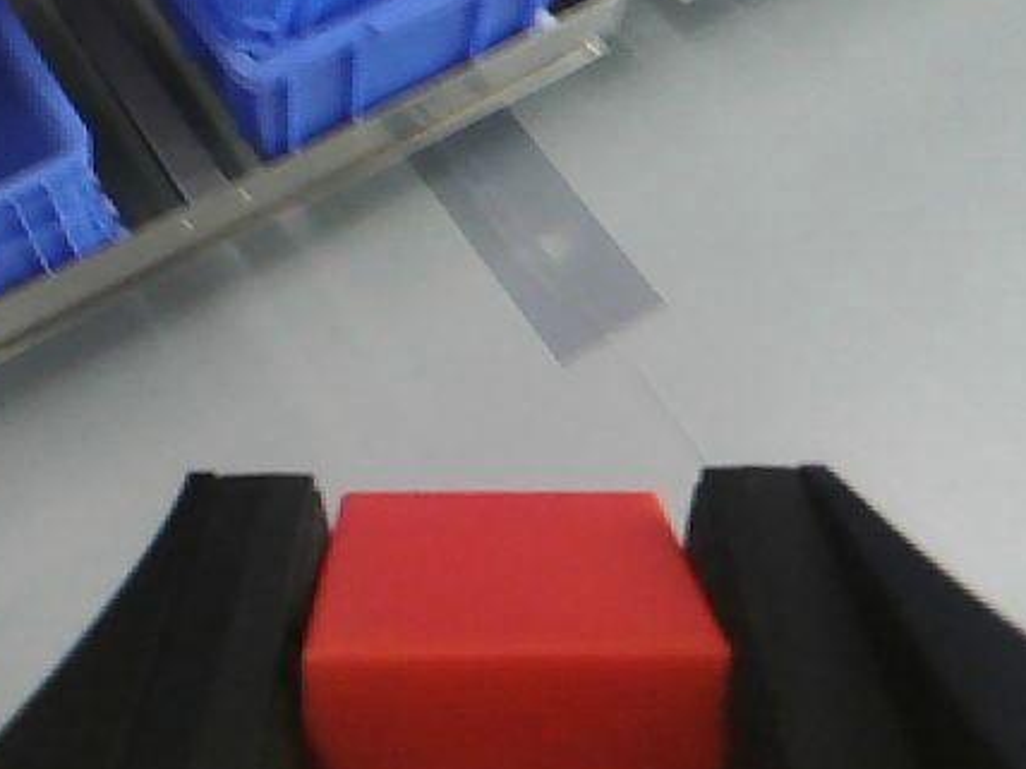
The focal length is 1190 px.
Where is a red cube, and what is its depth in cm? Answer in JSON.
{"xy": [516, 650], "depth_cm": 10.2}
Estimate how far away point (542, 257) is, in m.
1.271
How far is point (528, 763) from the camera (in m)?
0.104
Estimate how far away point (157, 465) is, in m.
1.131
